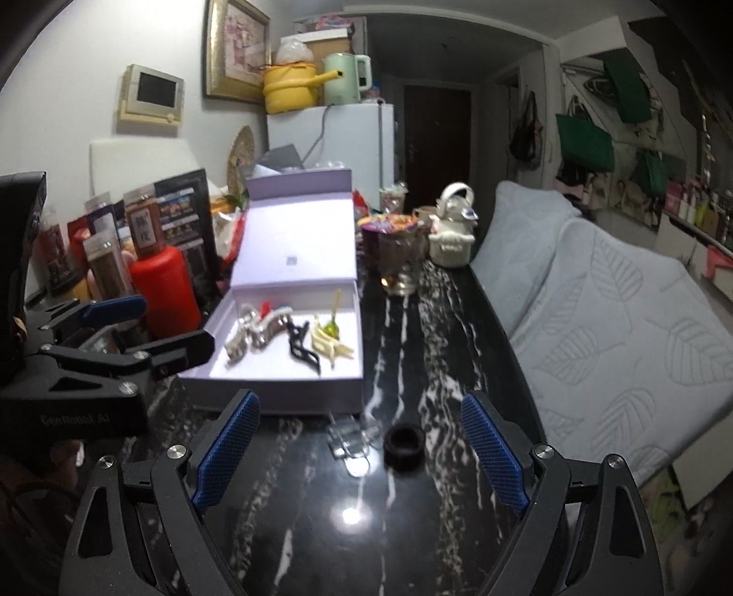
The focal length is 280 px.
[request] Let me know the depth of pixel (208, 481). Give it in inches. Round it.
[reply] 3
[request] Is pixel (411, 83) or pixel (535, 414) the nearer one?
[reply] pixel (535, 414)
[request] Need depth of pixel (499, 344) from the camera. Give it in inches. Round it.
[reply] 16
